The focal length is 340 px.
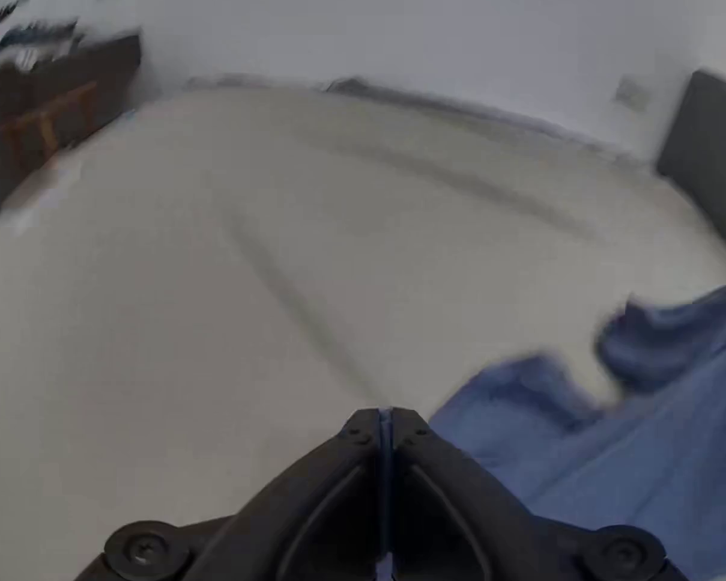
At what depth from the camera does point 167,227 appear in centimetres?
47.0

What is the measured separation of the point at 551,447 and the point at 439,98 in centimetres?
115.6

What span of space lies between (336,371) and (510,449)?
7.51 inches

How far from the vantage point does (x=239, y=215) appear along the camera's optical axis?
50.3 cm

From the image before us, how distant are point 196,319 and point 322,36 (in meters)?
1.076

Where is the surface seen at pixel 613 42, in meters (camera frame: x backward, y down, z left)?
(-0.770, -0.874, -0.885)

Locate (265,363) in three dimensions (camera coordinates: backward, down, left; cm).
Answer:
(-34.1, 7.6, 10.1)

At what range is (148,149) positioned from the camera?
0.648 meters

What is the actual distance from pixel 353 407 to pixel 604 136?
1.396m

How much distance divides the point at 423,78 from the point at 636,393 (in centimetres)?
112.8

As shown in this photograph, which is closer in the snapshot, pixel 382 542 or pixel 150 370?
pixel 382 542

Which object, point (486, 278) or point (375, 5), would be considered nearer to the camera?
point (486, 278)

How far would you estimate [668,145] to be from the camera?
930 mm

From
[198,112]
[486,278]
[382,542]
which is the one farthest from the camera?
[198,112]

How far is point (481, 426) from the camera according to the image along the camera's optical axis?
0.307 metres

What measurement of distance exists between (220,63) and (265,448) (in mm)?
1331

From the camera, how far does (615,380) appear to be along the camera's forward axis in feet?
1.146

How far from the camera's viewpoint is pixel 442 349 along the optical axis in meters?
0.372

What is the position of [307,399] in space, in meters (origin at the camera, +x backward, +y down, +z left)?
(-0.319, 0.106, 0.054)

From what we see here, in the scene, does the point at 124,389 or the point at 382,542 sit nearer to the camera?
the point at 382,542

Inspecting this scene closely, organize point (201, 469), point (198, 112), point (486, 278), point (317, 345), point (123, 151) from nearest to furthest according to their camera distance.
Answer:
point (201, 469), point (317, 345), point (486, 278), point (123, 151), point (198, 112)

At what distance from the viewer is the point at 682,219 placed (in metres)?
0.753

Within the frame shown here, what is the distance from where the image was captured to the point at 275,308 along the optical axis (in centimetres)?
39.1
